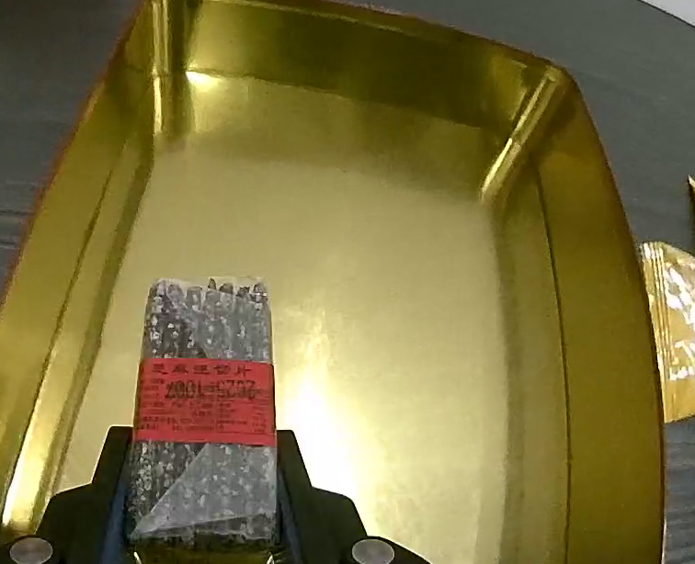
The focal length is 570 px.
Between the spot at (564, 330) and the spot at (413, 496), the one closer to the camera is the spot at (413, 496).
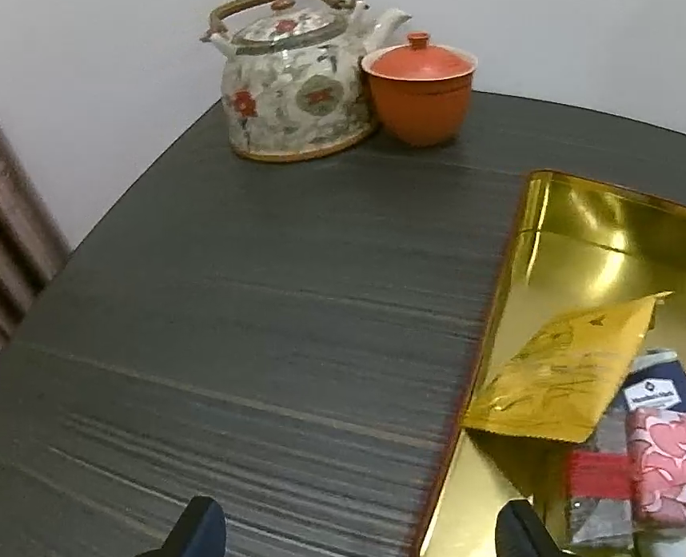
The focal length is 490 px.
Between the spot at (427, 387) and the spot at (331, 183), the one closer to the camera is the spot at (427, 387).
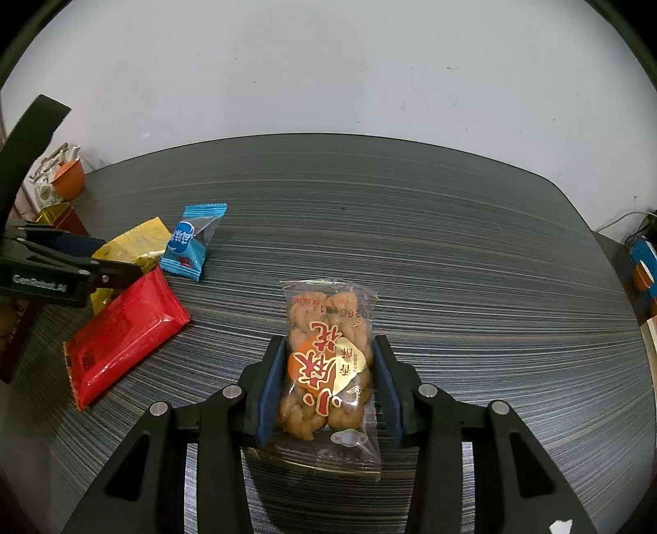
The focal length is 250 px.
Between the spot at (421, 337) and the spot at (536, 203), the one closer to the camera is the spot at (421, 337).
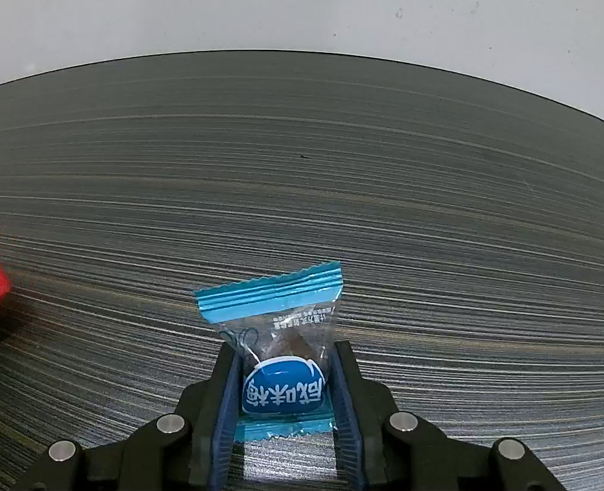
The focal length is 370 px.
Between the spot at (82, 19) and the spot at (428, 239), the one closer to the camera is the spot at (428, 239).
